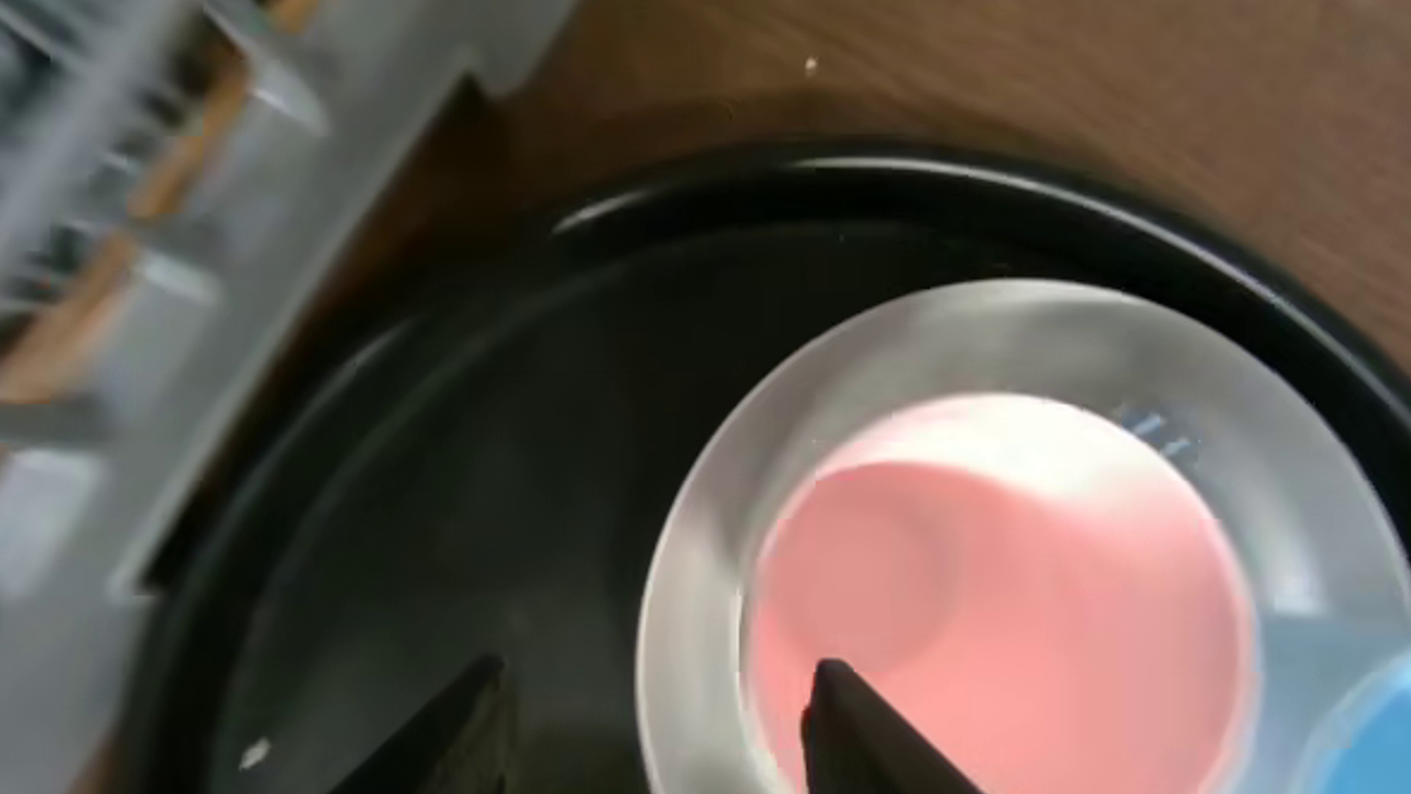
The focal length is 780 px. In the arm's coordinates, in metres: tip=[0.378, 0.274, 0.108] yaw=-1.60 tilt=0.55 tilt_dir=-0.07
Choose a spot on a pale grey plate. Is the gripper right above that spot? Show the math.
Pale grey plate: pixel (711, 558)
Spot straight below the gripper: (646, 604)
Error right in the picture: about 0.017 m
Error up in the picture: about 0.010 m
Picture right, in the arm's axes = (cos(yaw), sin(yaw)) = (cos(-1.60), sin(-1.60)) = (-0.029, -1.000)
Picture up, in the arm's axes = (-sin(yaw), cos(yaw)) = (1.000, -0.029)
Move = error right * picture right + error up * picture up = 0.017 * (-0.029, -1.000) + 0.010 * (1.000, -0.029) = (0.010, -0.017) m
Target = tip + move = (0.378, 0.274) + (0.010, -0.017) = (0.388, 0.257) m
Distance to move = sqrt(0.010^2 + (-0.017)^2) = 0.01972 m
Lined up (within 0.02 m)? 0.01972 < 0.02, so yes
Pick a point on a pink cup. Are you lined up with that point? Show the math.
Pink cup: pixel (1022, 608)
Spot straight below the gripper: (646, 604)
Error right in the picture: about 0.101 m
Error up in the picture: about -0.003 m
Picture right, in the arm's axes = (cos(yaw), sin(yaw)) = (cos(-1.60), sin(-1.60)) = (-0.029, -1.000)
Picture up, in the arm's axes = (-sin(yaw), cos(yaw)) = (1.000, -0.029)
Move = error right * picture right + error up * picture up = 0.101 * (-0.029, -1.000) + (-0.003) * (1.000, -0.029) = (-0.006, -0.101) m
Target = tip + move = (0.378, 0.274) + (-0.006, -0.101) = (0.372, 0.173) m
Distance to move = sqrt((-0.006)^2 + (-0.101)^2) = 0.101 m
Lined up (within 0.02 m)? 0.101 >= 0.02, so no
